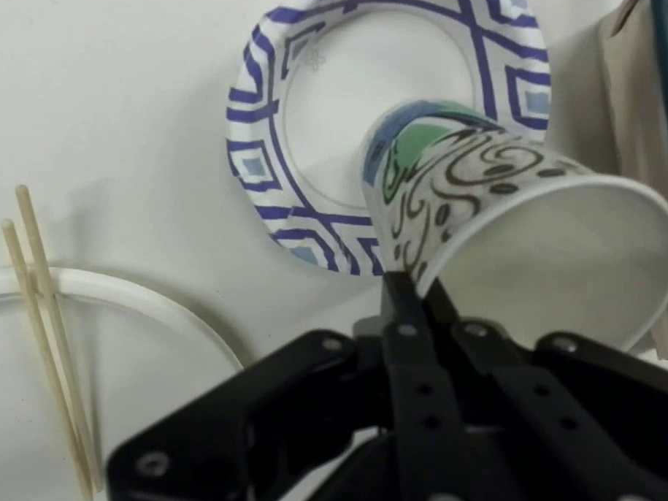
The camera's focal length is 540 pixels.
Kindly provide the distance between the spot at pixel (509, 185) and the paper plate at (321, 150). (in cm)
I'd say 13.6 centimetres.
What is the depth value of the paper plate at (321, 150)? (in cm)
I'd estimate 27.3 centimetres.
The white paper cup at (452, 187) from the spot at pixel (220, 55), distance? (in cm)
Around 13.7 centimetres, point to point.
In the actual world, the spot at pixel (134, 164) is how far from the spot at pixel (508, 396)? (in cm)
About 21.7 centimetres.
Measure how far the spot at pixel (452, 157) and the spot at pixel (468, 148) are from each other. (in cm)
Around 0.6 centimetres.
How far from the camera would you say the white paper cup at (452, 187) is? (in cm)
The camera is 16.9 centimetres from the white paper cup at (452, 187).
Which is nearer to us in this shot, the spot at pixel (452, 157) or the spot at pixel (508, 396)?
I'd say the spot at pixel (508, 396).
Is it the case that the spot at pixel (509, 185) lies farther from the camera than the spot at pixel (220, 55)? Write 1 for yes and 0 for no.
0
